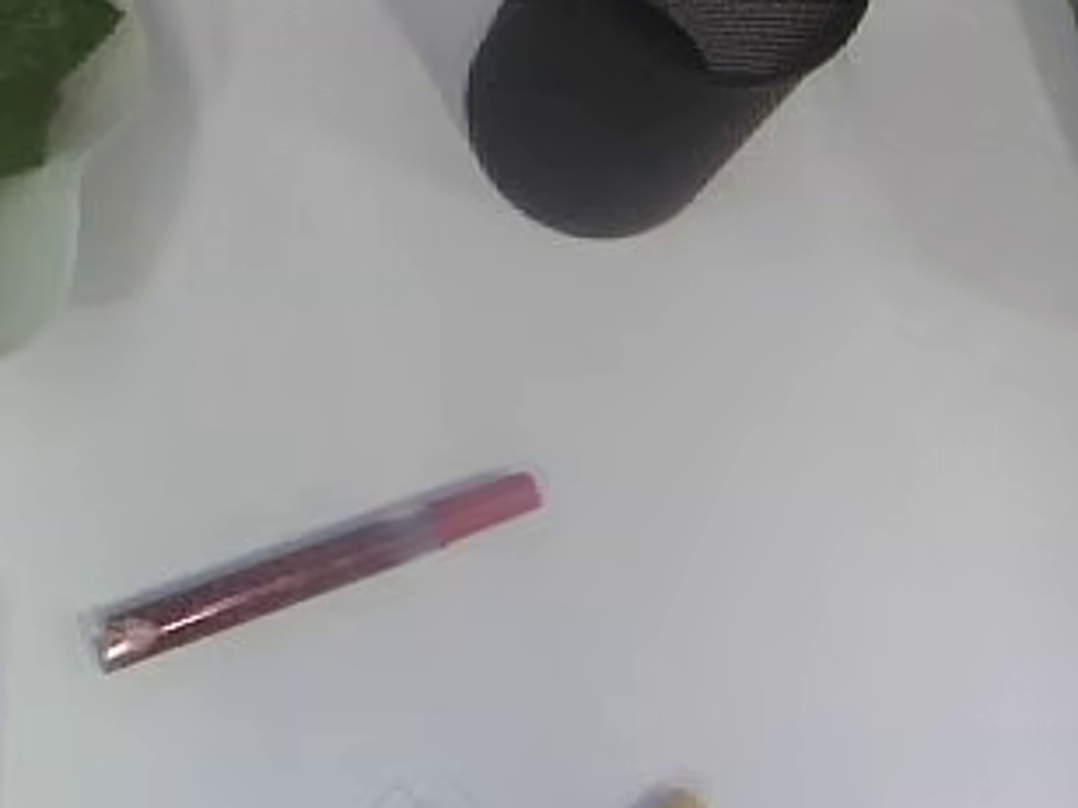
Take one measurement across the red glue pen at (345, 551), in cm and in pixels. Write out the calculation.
True size ≈ 13.3 cm
Edges: (92, 646), (538, 479)
Size in pixels = √((538 - 92)² + (646 - 479)²) = 476 px
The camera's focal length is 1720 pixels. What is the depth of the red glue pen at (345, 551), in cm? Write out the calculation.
Distance from the camera = focal length · true size / size in pixels = 1720 · 13.3 / 476 = 48.1 cm
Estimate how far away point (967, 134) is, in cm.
55.8
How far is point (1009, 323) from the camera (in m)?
0.546
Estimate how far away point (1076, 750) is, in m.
0.520
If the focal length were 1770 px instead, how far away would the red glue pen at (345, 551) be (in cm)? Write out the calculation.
Distance from the camera = focal length · true size / size in pixels = 1770 · 13.3 / 476 = 49.5 cm
